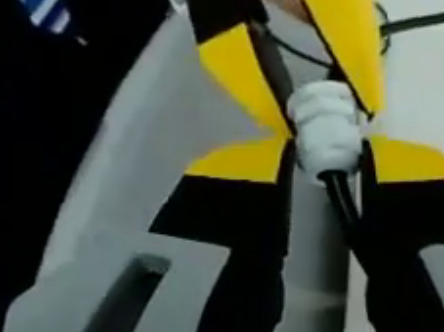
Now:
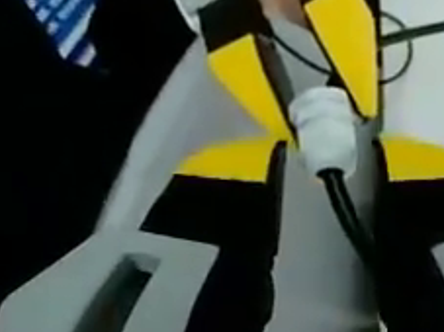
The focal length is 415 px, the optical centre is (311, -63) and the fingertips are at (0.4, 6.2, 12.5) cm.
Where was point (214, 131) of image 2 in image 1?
[189, 106]
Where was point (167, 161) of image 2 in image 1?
[140, 134]
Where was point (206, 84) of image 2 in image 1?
[182, 57]
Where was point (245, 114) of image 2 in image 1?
[237, 105]
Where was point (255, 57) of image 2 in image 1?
[249, 48]
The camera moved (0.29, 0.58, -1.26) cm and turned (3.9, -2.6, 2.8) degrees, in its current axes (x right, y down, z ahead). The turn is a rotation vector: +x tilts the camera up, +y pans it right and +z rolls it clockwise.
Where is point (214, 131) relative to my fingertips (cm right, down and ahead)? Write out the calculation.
Same point in image 1: (189, 106)
Lens distortion: too large to triangulate
Depth by eye ≈ 29.5 cm
Right of the camera ≈ -7.6 cm
Down from the camera ≈ 15.3 cm
Offset = (right, down, depth) − fingertips = (-7.6, 15.3, 29.5) − (0.4, 6.2, 12.5) = (-8.0, 9.1, 17.0) cm
Would closing now pinch that exact spot? no
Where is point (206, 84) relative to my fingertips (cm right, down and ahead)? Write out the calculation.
Same point in image 1: (182, 57)
Lens distortion: too large to triangulate
Depth by eye ≈ 31.7 cm
Right of the camera ≈ -8.6 cm
Down from the camera ≈ 12.1 cm
Offset = (right, down, depth) − fingertips = (-8.6, 12.1, 31.7) − (0.4, 6.2, 12.5) = (-9.0, 5.9, 19.2) cm
Would closing now pinch that exact spot? no
